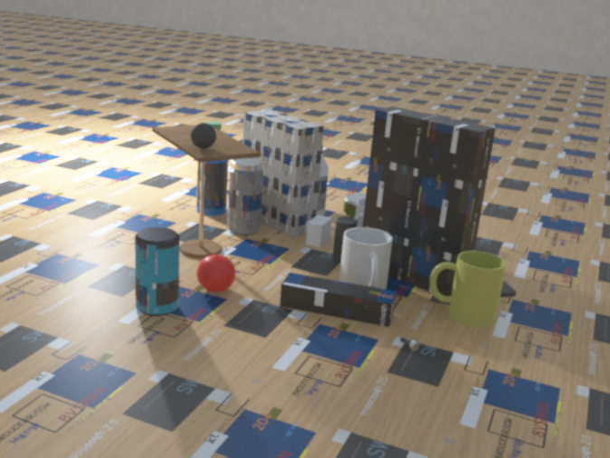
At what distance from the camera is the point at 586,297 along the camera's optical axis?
125.9cm

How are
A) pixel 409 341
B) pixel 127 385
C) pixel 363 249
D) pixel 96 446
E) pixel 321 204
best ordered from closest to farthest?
pixel 96 446 < pixel 127 385 < pixel 409 341 < pixel 363 249 < pixel 321 204

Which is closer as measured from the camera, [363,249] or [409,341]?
[409,341]

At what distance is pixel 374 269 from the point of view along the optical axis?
114.9 cm

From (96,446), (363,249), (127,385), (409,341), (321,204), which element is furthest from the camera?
(321,204)

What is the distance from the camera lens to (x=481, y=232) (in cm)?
153.0

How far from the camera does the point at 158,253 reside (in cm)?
103.1

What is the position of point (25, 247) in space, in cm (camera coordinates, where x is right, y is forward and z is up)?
(-50.5, 127.1, -3.4)

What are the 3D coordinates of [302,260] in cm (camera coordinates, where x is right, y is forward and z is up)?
(-0.4, 131.5, -5.7)

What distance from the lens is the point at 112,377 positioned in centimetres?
90.9

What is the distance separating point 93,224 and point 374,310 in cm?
62.1

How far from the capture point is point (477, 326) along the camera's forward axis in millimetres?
1121

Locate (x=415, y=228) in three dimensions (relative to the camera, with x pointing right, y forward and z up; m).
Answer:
(0.186, 1.218, 0.001)

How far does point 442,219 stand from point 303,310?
273mm

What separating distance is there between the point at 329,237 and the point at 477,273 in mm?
393

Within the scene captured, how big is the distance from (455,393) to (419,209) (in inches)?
14.11

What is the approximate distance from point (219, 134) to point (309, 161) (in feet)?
0.650

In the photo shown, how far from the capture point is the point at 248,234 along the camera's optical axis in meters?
1.407

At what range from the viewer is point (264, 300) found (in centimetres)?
115.0

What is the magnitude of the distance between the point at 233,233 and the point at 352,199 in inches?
11.65

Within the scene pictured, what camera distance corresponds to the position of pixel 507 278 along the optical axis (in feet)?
4.297
